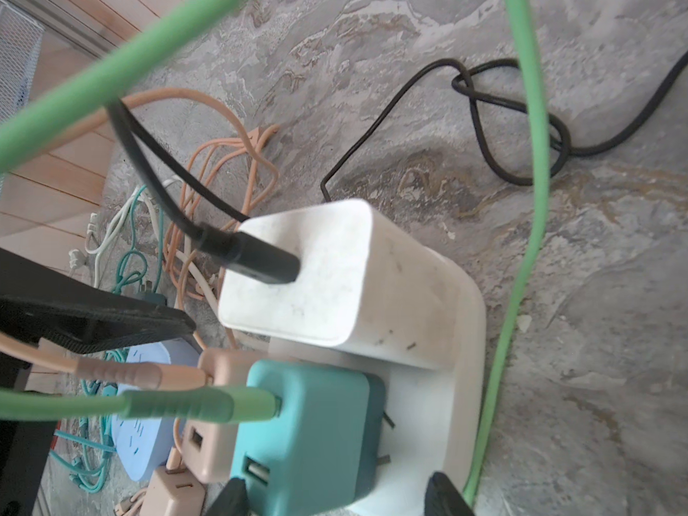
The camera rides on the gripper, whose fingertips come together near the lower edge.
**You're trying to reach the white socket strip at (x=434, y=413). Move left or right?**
Right

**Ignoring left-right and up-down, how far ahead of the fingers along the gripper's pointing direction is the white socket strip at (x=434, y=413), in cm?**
2.2 centimeters

